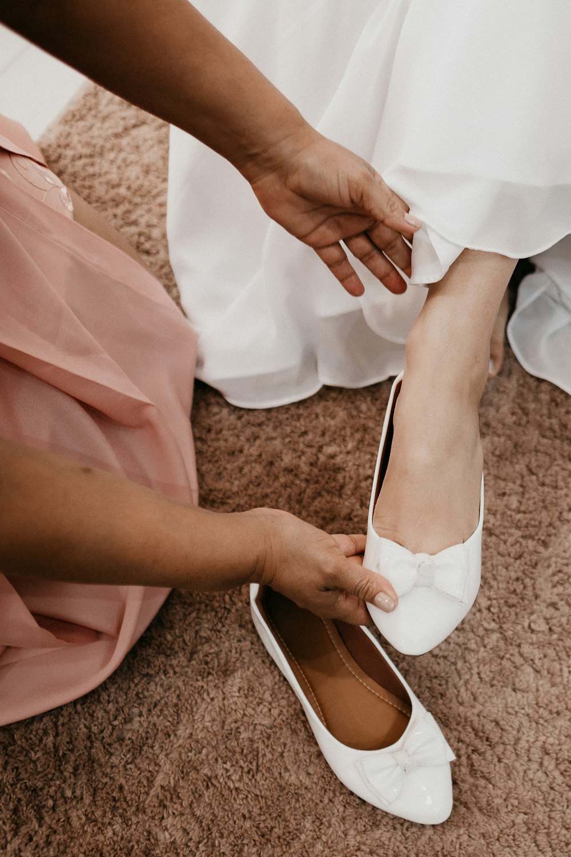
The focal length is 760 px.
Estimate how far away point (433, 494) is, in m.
0.580
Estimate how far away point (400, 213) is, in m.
0.567
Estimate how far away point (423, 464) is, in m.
0.585
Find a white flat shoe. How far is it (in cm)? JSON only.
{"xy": [419, 574], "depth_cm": 56.1}
